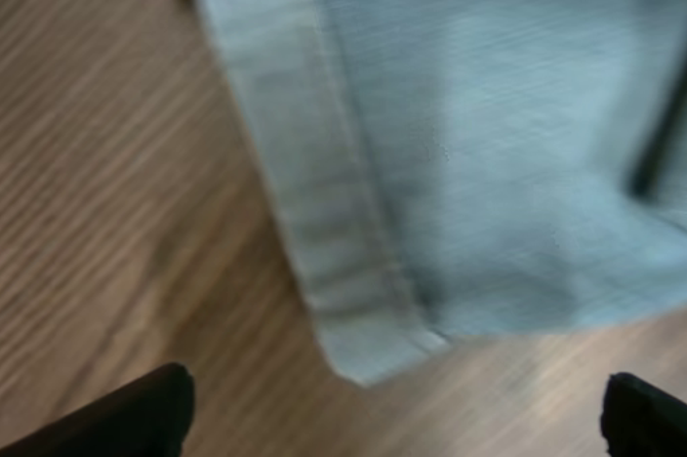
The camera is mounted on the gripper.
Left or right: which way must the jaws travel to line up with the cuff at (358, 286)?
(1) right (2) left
2

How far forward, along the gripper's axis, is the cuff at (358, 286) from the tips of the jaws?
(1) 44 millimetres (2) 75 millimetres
2

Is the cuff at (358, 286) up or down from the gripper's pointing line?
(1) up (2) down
2

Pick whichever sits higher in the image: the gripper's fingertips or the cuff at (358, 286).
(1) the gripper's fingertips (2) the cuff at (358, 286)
2

